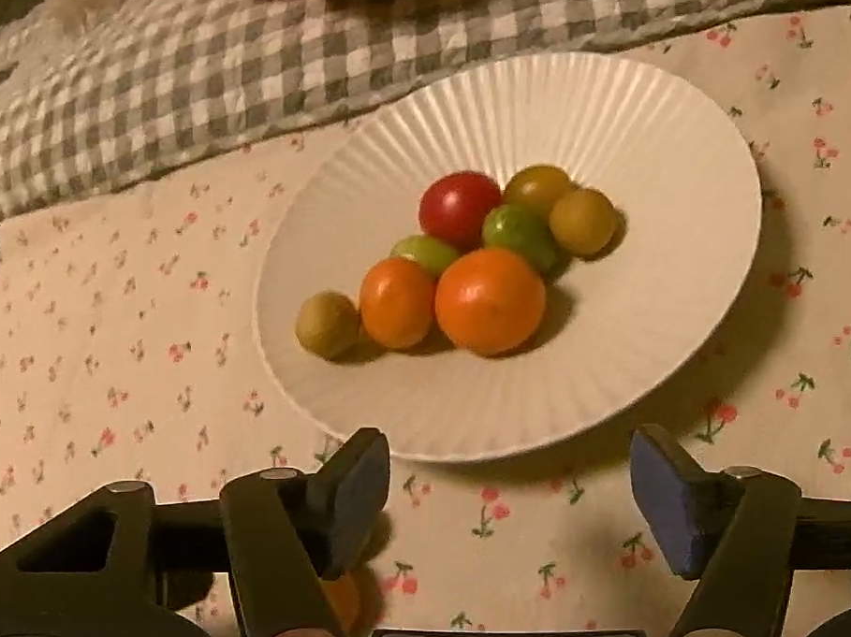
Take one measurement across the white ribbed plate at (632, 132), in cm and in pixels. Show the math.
Actual size ≈ 20.6 cm
Edge pixels: (272, 374), (743, 139)
Size in the image = √((743 - 272)² + (374 - 139)²) = 526 px
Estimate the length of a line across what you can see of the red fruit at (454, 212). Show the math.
Actual size ≈ 3.3 cm
Edge pixels: (441, 239), (475, 172)
Size in the image = √((475 - 441)² + (239 - 172)²) = 75 px
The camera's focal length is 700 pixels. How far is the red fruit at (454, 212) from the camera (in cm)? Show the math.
Distance = focal length · actual size / size in the image = 700 · 3.3 / 75 = 30.8 cm
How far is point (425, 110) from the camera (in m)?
0.346
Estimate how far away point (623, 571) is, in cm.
21.1
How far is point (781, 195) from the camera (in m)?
0.292
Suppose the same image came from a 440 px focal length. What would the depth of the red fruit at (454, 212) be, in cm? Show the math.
Distance = focal length · actual size / size in the image = 440 · 3.3 / 75 = 19.4 cm
